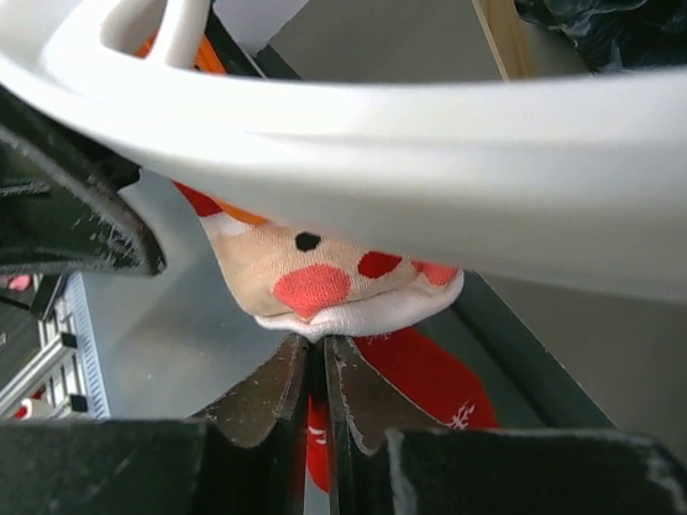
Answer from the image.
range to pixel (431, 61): 59.9 cm
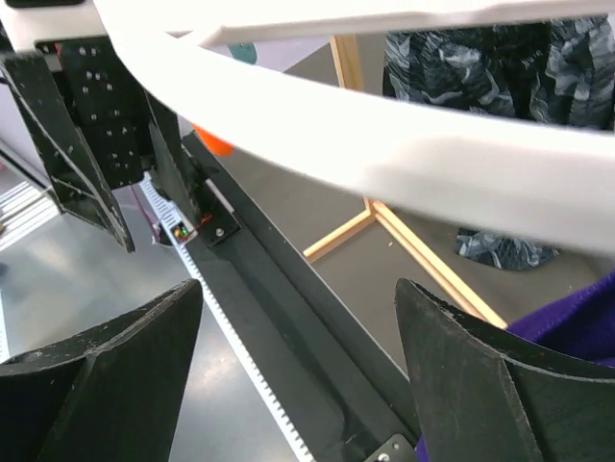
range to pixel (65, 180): 23.6 cm
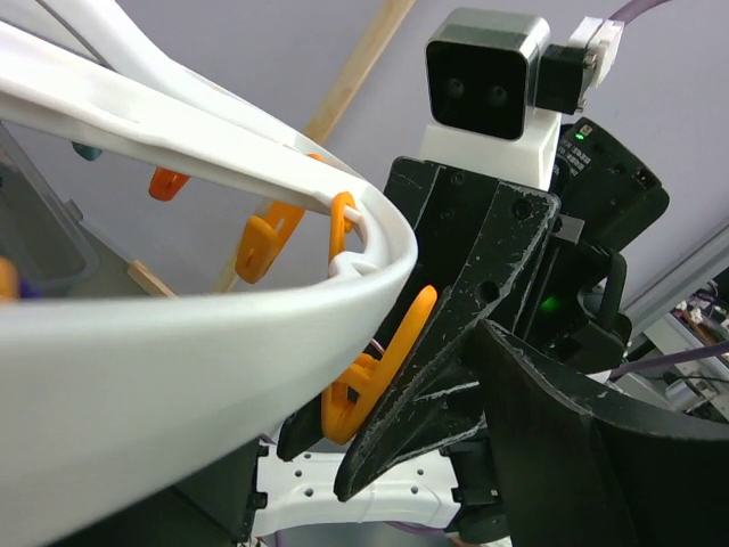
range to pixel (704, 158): 49.4 cm
